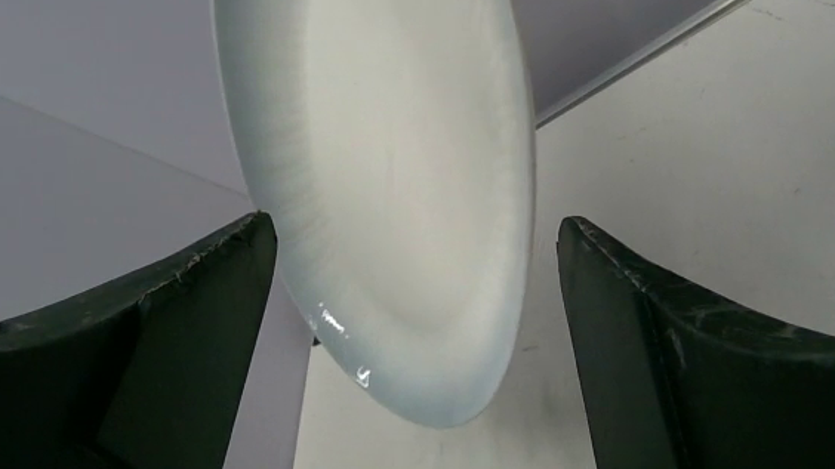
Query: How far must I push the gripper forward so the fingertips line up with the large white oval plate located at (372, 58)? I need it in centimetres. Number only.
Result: 12.2
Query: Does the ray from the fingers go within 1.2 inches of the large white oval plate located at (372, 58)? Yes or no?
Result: no
